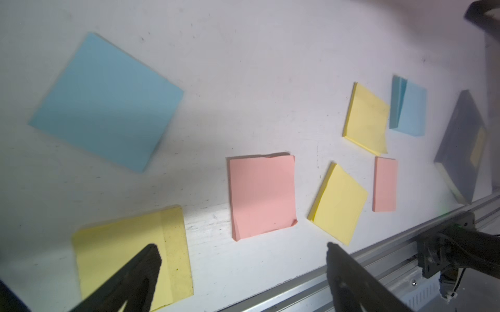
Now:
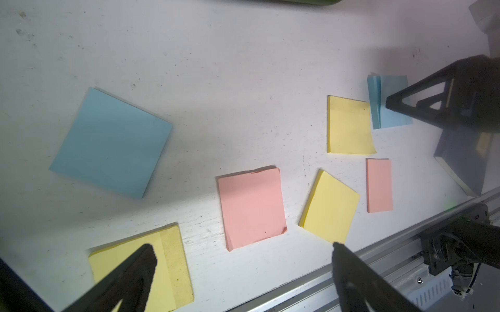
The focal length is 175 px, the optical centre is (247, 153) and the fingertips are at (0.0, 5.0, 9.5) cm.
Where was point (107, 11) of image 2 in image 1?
out of view
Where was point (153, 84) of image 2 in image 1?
[164, 42]
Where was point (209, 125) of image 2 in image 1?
[223, 99]
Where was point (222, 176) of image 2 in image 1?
[234, 157]
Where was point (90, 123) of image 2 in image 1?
[86, 74]
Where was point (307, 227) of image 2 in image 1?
[317, 221]
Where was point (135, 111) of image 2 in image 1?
[141, 69]
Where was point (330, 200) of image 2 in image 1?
[340, 195]
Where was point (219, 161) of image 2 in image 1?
[231, 141]
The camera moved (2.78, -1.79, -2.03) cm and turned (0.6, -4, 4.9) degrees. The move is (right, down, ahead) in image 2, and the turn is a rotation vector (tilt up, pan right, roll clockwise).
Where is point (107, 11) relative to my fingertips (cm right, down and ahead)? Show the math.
In image 1: out of view, so can't triangulate
Depth ≈ 17.2 cm
Right of the camera ≈ -13.8 cm
Down from the camera ≈ -13.2 cm
Offset = (right, down, depth) - fingertips = (-13.8, -13.2, 17.2) - (0.0, 5.0, 9.5) = (-13.8, -18.2, 7.7) cm
Would the fingertips close on that exact spot? no
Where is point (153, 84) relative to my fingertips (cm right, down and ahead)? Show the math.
In image 1: (164, 42)
Lens distortion: small
Corrected for the turn = (164, 42) rotated by (-0.6, 4, -4.9) degrees = (170, 55)
Shift in y = 55 - 84 = -29 px
Pixels from centre = 55 - 153 = -98 px
Depth = (focal length × move down - pixels from centre × move ahead) / shift = (175 × (-1.79) - (-98) × (-2.03)) / (-29) = (-313.25 - 198.94) / (-29) = -512.19 / (-29) = 17.7 cm
Right of the camera ≈ -9.5 cm
Down from the camera ≈ -6.5 cm
Offset = (right, down, depth) - fingertips = (-9.5, -6.5, 17.7) - (0.0, 5.0, 9.5) = (-9.5, -11.5, 8.2) cm
Would the fingertips close on that exact spot? no
